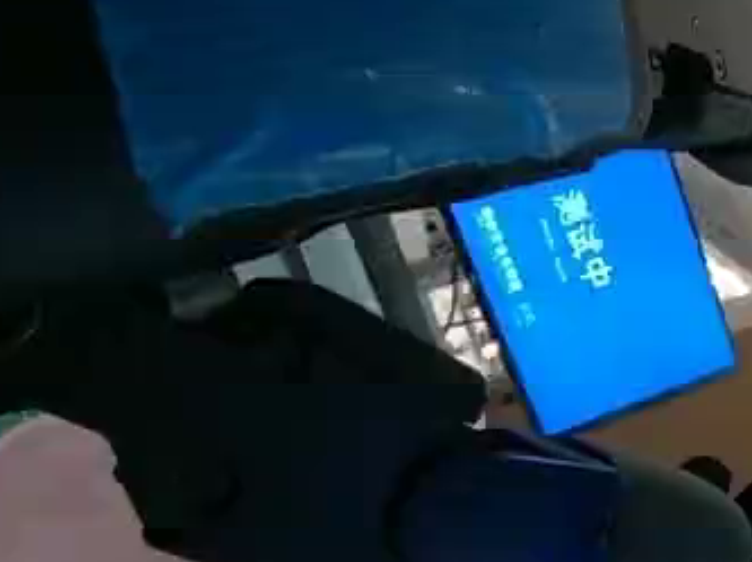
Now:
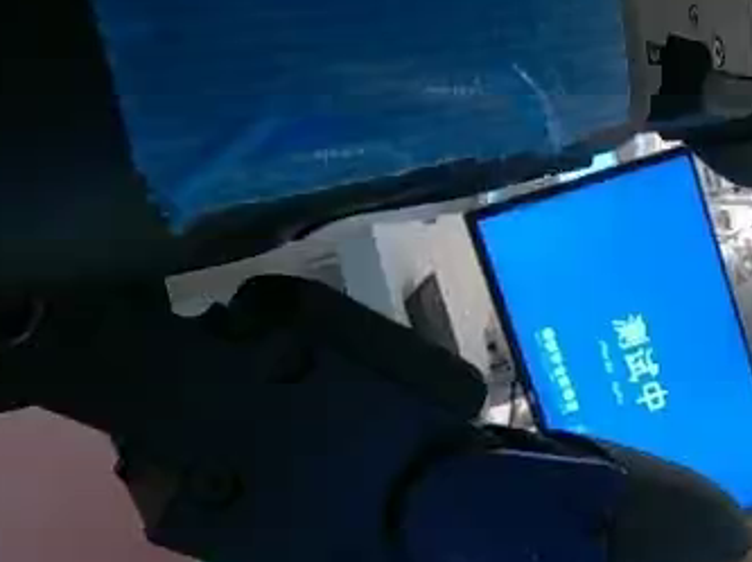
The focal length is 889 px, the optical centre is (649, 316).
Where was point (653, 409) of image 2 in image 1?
[598, 286]
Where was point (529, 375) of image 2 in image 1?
[470, 256]
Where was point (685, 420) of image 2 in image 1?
[632, 299]
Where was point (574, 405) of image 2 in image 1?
[518, 283]
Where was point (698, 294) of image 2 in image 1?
[641, 167]
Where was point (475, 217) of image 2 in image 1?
hidden
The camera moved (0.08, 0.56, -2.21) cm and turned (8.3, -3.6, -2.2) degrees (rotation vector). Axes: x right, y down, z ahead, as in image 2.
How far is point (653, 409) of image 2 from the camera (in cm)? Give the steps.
Match in image 1: (598, 286)
Lens distortion: small
With the camera's turn undone = (598, 286) rotated by (-8.3, 3.6, 2.2) degrees = (653, 414)
Disparity in y = 414 - 409 = 5 px, too small to triangulate
Depth ~ 146.8 cm
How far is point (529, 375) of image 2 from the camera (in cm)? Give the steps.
Match in image 1: (470, 256)
Lens distortion: small
With the camera's turn undone = (470, 256) rotated by (-8.3, 3.6, 2.2) degrees = (527, 379)
Disparity in y = 379 - 375 = 4 px, too small to triangulate
Depth ~ 142.5 cm
